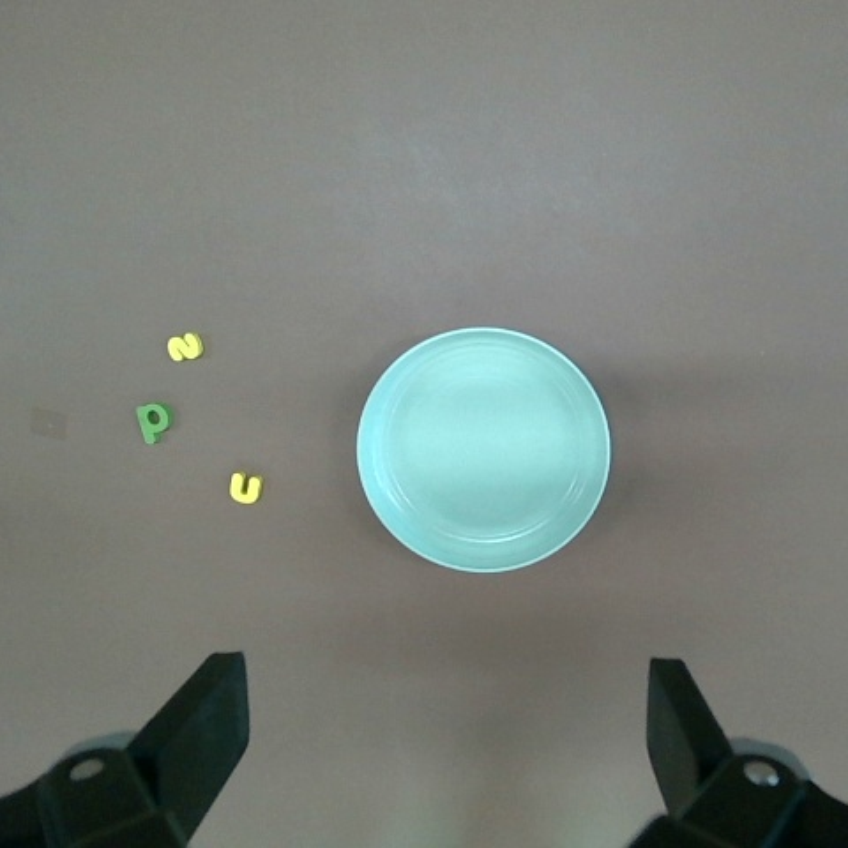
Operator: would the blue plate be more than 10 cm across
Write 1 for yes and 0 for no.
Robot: 1
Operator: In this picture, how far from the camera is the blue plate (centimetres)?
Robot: The depth is 54.9 cm.
